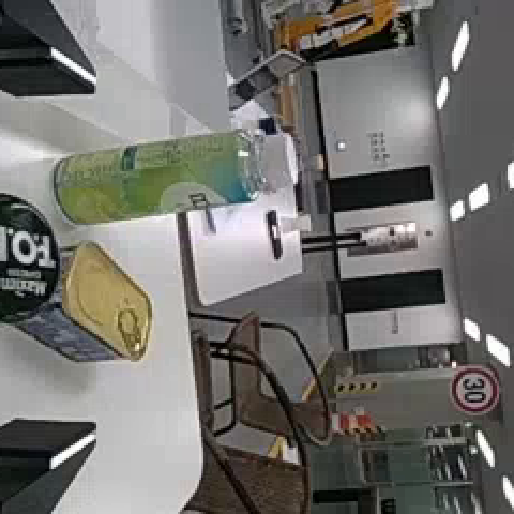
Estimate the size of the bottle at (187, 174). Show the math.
Actual size ≈ 18.1 cm
Edges: (57, 194), (296, 158)
Size in pixels = √((296 − 57)² + (194 − 158)²) = 242 px
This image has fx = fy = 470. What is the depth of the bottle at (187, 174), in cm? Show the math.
Distance = focal length × actual size ÷ size in pixels = 470 × 18.1 ÷ 242 = 35.2 cm
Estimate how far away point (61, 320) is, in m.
0.294
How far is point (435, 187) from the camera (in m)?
10.610
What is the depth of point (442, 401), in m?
7.640
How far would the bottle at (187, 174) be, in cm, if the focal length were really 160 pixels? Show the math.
Distance = focal length × actual size ÷ size in pixels = 160 × 18.1 ÷ 242 = 12.0 cm
